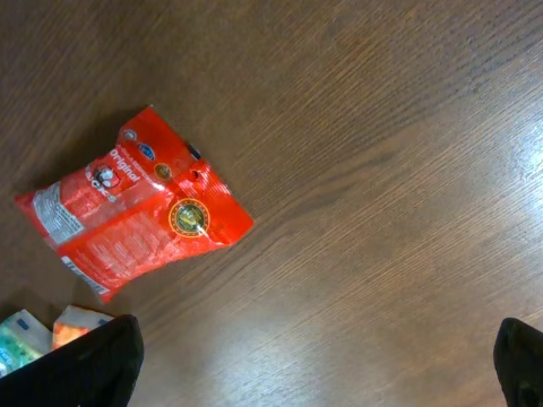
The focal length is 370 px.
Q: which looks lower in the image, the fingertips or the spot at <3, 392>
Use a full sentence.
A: In the image, the spot at <3, 392> appears lower than the fingertips.
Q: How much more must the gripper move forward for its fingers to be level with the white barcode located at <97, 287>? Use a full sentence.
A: The approach-axis offset between the TCP and the white barcode located at <97, 287> is 16.5 cm.
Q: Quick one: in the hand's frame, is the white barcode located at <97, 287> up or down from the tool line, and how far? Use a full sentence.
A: The up/down offset of the white barcode located at <97, 287> from the tool axis, in the gripper frame, is 11.3 cm down.
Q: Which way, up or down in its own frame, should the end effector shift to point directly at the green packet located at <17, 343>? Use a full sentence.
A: In the tool frame, the vertical direction toward the green packet located at <17, 343> is down.
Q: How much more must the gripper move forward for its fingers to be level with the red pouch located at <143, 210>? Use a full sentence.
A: The approach-axis offset between the TCP and the red pouch located at <143, 210> is 15.6 cm.
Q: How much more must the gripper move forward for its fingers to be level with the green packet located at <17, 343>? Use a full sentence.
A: The approach-axis offset between the TCP and the green packet located at <17, 343> is 17.7 cm.
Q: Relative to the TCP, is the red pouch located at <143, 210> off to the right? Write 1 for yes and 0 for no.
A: 0
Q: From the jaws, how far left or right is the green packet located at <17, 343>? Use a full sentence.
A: Measured left/right from the fingertips, the green packet located at <17, 343> sits 27.7 cm left.
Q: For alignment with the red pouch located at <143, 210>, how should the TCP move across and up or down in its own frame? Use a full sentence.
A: The sideways and vertical offset from the gripper's axis to the red pouch located at <143, 210> is 12.1 cm left and 4.0 cm down.
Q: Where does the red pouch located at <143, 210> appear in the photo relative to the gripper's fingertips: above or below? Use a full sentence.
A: In the photo, the red pouch located at <143, 210> is above the gripper's fingertips.
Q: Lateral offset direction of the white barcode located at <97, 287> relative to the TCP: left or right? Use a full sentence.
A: For alignment with the white barcode located at <97, 287>, the direction of travel is left.
